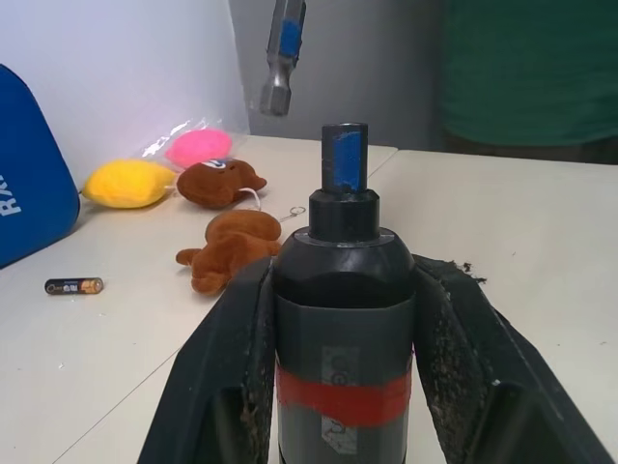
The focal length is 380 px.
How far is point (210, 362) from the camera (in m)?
0.063
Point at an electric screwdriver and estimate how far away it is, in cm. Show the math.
Location: (344, 328)
Edge pixels: (274, 293), (413, 293)
Size in pixels = 413 - 274 = 139 px
Physical size ≈ 3.1 cm
Distance from the camera = focal length · physical size / size in pixels = 380 · 3.1 / 139 = 8.5 cm
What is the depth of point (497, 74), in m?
0.564
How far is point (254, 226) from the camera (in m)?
0.347
